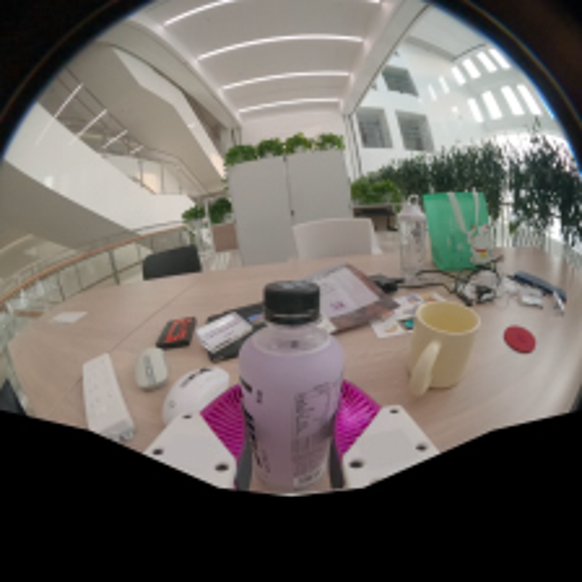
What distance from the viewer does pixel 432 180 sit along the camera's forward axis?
9.368 ft

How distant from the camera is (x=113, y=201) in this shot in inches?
95.42

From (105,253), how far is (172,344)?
359.6 centimetres

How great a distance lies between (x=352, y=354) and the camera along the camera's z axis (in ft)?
1.081

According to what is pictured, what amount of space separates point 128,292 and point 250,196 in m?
2.183

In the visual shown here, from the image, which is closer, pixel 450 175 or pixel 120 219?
pixel 450 175

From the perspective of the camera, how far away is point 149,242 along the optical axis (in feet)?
12.605

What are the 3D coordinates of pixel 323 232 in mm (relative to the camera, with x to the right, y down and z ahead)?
(141, -261, 1008)

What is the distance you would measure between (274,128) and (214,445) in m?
8.238

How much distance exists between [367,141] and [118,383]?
297.27 inches

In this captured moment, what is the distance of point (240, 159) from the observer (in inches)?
102.34

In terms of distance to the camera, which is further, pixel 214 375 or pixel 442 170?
pixel 442 170

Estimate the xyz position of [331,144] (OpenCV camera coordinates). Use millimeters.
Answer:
(522, -1956, 2565)

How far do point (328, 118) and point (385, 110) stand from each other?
1.963m

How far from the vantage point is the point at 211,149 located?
18.836ft

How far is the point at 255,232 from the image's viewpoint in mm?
2866

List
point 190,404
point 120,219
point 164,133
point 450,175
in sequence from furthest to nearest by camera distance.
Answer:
point 164,133, point 120,219, point 450,175, point 190,404

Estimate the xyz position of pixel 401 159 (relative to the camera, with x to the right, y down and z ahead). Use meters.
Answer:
(2.151, -2.565, 3.549)

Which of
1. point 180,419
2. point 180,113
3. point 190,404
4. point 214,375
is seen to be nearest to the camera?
point 180,419

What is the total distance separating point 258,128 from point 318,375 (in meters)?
8.403

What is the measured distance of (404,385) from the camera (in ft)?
0.800

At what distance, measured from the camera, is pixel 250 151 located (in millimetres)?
2615

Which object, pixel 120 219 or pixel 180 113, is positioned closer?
pixel 120 219
